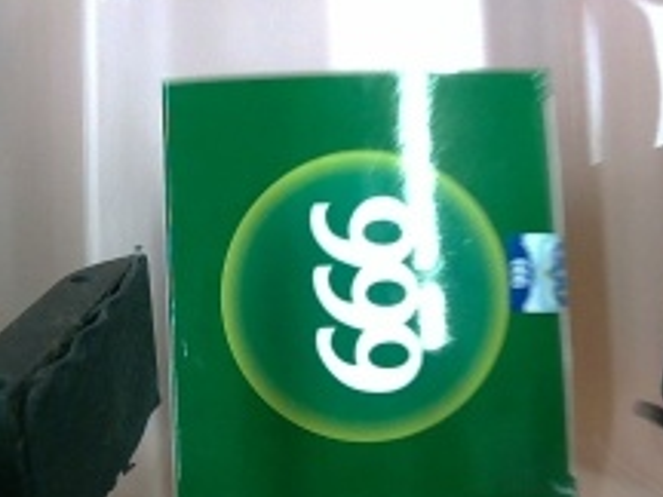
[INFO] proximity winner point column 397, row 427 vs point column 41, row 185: point column 397, row 427
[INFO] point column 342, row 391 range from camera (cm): 16.1
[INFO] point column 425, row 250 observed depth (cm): 16.4
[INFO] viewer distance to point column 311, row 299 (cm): 16.2
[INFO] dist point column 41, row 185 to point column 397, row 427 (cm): 12.7
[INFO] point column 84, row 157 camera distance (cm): 20.6
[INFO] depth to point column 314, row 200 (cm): 16.3
